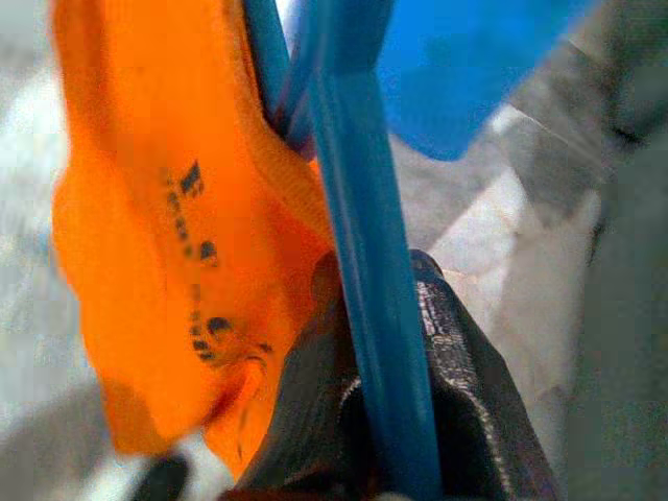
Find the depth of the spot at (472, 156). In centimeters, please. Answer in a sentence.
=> The spot at (472, 156) has a depth from the camera of 88.2 cm.
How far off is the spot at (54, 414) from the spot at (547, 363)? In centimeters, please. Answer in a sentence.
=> The vector from the spot at (547, 363) to the spot at (54, 414) has a length of 82.2 cm.
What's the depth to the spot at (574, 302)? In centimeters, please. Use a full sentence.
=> The camera's distance to the spot at (574, 302) comes out to 79.0 cm.
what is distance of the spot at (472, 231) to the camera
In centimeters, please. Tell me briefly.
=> The spot at (472, 231) sits 83.2 cm from the camera.
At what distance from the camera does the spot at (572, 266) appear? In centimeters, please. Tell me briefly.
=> The depth at the spot at (572, 266) is 83.3 cm.
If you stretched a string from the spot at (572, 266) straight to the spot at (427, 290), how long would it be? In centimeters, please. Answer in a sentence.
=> As the crow flies, the spot at (572, 266) to the spot at (427, 290) is 88.9 cm.
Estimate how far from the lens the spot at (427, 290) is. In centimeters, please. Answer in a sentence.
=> Along the camera's viewing axis, the spot at (427, 290) is 7.2 cm out.
